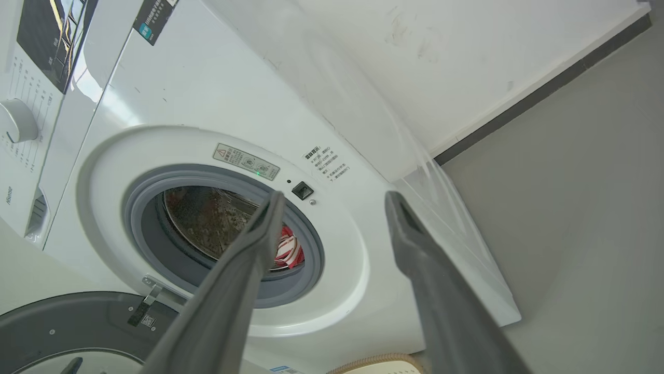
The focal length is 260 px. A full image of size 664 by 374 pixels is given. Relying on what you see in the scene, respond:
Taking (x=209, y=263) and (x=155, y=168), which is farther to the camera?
(x=209, y=263)

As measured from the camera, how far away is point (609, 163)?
20.27 inches

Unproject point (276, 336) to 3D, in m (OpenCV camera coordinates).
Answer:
(-0.118, 0.335, 0.554)

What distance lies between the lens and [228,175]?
340 mm

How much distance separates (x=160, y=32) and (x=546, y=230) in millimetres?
739

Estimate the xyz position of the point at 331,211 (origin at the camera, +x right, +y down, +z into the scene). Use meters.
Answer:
(0.001, 0.038, 0.358)

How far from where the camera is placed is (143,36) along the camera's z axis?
233 mm

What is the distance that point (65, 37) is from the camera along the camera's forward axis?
24.3 centimetres

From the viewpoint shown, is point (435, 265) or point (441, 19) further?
point (441, 19)

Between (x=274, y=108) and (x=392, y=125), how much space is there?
0.387m

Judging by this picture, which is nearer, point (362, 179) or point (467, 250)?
point (362, 179)

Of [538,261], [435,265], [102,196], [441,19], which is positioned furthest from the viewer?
[441,19]

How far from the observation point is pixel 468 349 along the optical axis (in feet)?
0.177

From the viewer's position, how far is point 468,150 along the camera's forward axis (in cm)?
88.9

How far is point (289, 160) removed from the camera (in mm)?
293

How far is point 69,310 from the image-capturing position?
412mm

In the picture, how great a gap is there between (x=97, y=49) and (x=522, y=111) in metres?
1.018

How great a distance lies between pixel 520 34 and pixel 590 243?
1.888ft

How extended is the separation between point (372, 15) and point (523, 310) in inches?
31.27

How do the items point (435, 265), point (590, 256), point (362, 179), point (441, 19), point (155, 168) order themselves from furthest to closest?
1. point (441, 19)
2. point (590, 256)
3. point (155, 168)
4. point (362, 179)
5. point (435, 265)

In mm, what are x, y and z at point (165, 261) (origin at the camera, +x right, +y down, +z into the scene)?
(-318, 150, 485)

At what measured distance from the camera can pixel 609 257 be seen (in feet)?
1.391

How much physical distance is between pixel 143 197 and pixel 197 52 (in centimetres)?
25.2
